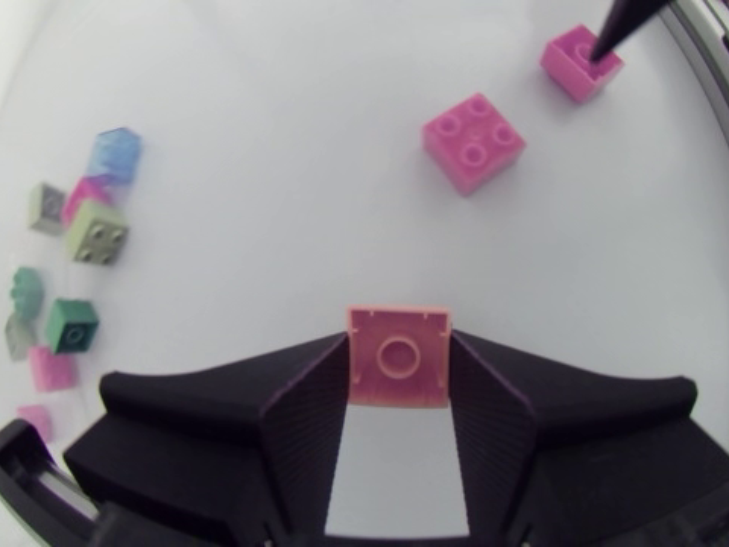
The distance between the lens and the orange brick at (x=398, y=354) is 0.090 metres.
The point at (x=556, y=67) and the orange brick at (x=398, y=354) are 0.151 metres apart.
The depth at the point at (x=634, y=304) is 0.123 metres.
